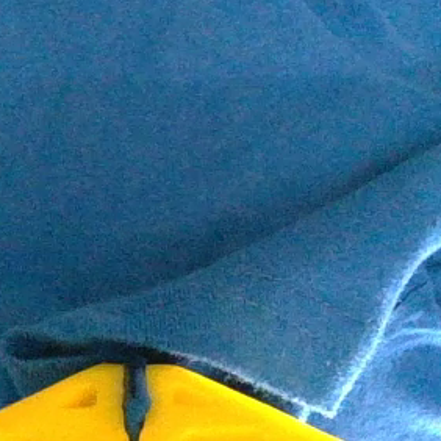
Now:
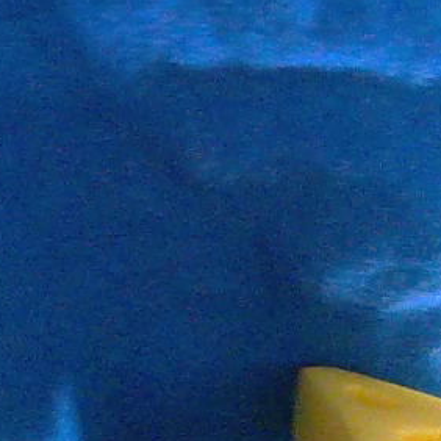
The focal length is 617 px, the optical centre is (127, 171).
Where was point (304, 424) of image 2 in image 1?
on the gripper
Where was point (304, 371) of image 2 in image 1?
on the gripper
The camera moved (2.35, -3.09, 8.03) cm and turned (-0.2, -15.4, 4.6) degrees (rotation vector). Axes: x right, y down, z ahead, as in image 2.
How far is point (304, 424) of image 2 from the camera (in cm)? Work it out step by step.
Same point in image 1: it moves with the camera, so can't triangulate
Depth ≈ 8.7 cm
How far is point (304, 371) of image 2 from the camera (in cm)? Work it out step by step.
Same point in image 1: it moves with the camera, so can't triangulate
Depth ≈ 8.9 cm
